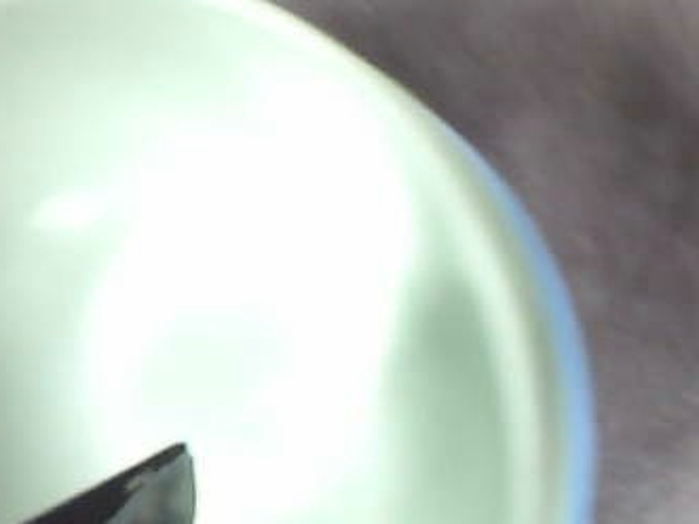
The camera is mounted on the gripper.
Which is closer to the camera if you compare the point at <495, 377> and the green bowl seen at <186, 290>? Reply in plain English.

Closer: the point at <495, 377>

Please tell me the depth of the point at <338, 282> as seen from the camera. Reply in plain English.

Approximately 8.0 inches.

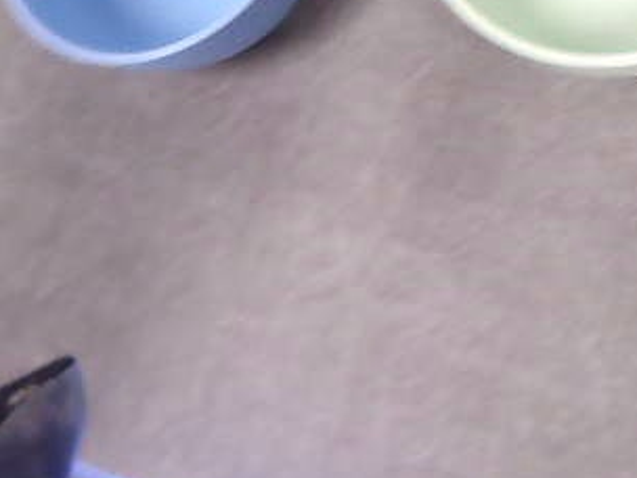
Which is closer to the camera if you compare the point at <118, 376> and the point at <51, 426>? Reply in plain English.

Closer: the point at <51, 426>

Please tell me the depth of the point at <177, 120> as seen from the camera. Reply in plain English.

Approximately 15.8 inches.

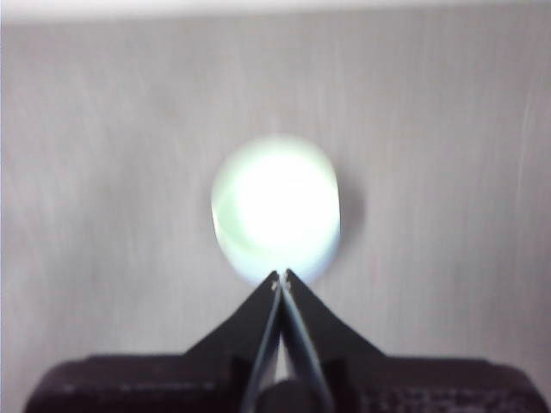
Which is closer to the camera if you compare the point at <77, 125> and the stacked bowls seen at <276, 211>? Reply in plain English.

Closer: the stacked bowls seen at <276, 211>

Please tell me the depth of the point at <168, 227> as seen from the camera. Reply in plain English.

Approximately 20.3 inches.

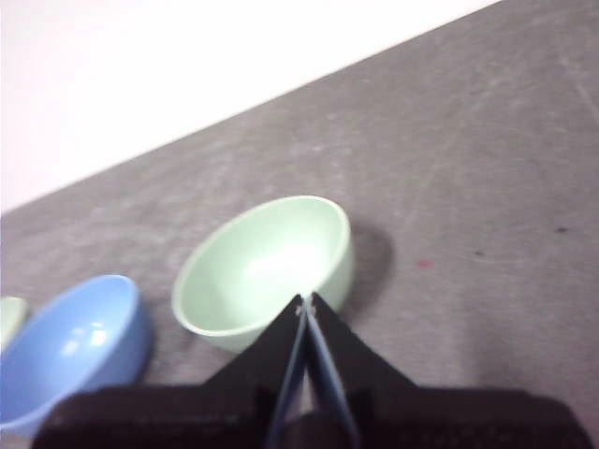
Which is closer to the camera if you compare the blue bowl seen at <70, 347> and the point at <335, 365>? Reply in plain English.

Closer: the point at <335, 365>

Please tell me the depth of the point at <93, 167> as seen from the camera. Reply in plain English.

Approximately 33.9 inches.

